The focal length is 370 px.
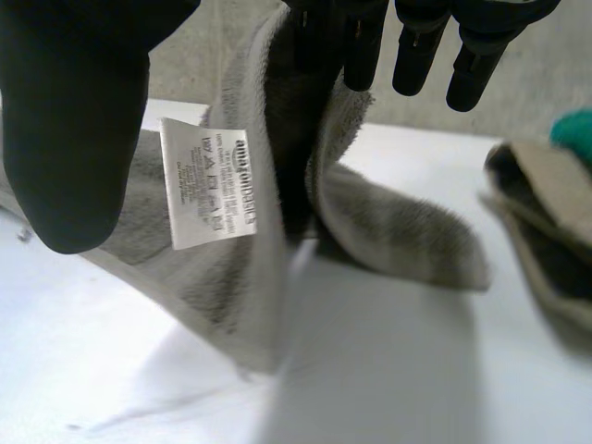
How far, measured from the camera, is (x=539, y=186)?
19.7 centimetres

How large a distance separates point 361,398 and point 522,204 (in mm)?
176

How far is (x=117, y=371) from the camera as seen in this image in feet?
0.50

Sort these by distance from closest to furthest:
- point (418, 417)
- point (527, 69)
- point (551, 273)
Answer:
1. point (418, 417)
2. point (551, 273)
3. point (527, 69)

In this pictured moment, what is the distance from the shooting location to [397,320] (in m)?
0.18

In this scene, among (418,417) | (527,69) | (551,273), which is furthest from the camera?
(527,69)

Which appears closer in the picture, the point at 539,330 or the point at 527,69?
the point at 539,330

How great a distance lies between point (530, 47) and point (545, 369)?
44.7 centimetres

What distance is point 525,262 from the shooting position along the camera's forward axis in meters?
0.21

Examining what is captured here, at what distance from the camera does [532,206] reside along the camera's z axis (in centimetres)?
23.1

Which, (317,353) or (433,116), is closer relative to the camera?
(317,353)

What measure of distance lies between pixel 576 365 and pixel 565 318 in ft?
0.10

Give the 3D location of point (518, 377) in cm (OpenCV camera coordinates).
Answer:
(9.6, 6.8, 15.4)

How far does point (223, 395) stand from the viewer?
0.15 meters

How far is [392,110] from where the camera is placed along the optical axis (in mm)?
528

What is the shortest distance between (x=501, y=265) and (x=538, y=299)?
3.1cm

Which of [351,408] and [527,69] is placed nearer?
[351,408]

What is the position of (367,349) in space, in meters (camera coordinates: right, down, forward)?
(0.034, 0.059, 0.164)

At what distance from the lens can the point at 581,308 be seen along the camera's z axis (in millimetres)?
162

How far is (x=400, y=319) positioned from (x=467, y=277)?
0.186ft

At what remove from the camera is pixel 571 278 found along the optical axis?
7.15 inches

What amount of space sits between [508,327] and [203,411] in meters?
0.15

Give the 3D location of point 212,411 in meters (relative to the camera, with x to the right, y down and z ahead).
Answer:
(-0.031, 0.075, 0.141)
